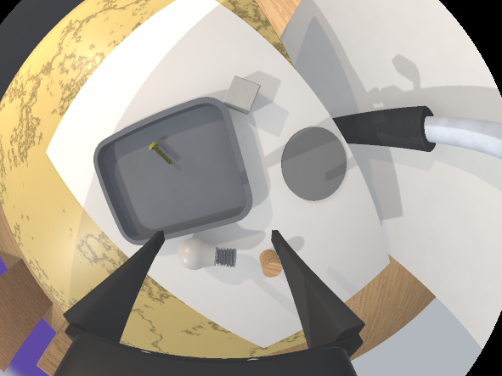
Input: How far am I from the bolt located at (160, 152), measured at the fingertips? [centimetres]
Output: 12 cm
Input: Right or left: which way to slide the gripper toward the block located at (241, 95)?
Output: Right
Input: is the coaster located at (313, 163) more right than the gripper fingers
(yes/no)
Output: Yes
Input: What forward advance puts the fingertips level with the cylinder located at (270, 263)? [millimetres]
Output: 38 mm
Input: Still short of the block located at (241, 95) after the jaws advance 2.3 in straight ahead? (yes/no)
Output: No
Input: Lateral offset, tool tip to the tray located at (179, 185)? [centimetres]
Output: Left 5 cm
